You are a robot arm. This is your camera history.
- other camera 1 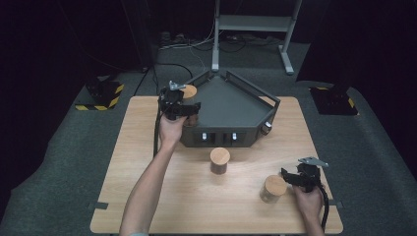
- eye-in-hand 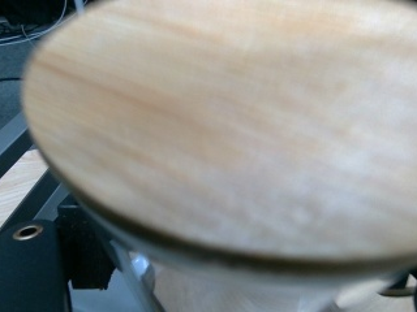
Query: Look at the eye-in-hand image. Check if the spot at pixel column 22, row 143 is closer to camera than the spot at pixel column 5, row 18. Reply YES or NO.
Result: YES
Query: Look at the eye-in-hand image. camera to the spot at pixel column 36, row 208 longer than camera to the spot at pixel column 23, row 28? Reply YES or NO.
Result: NO
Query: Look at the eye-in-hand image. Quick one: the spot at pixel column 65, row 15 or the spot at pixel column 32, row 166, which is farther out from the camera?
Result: The spot at pixel column 65, row 15
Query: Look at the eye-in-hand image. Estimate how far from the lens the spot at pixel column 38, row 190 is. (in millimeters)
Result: 166 millimeters
